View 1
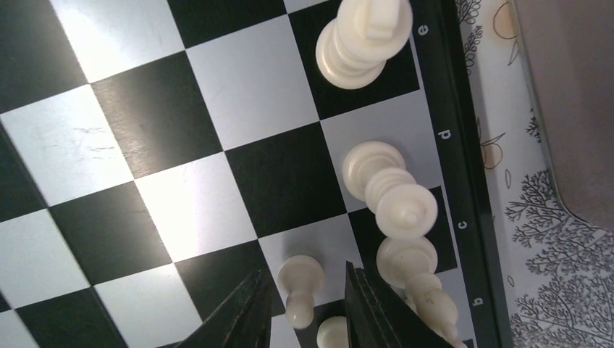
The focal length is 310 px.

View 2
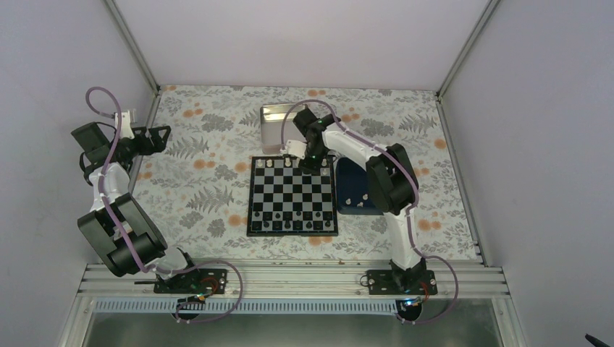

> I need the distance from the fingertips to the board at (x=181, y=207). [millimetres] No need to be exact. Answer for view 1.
About 51 mm.
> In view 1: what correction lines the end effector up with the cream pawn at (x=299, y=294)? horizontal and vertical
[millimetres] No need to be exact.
Left by 5 mm; down by 2 mm.
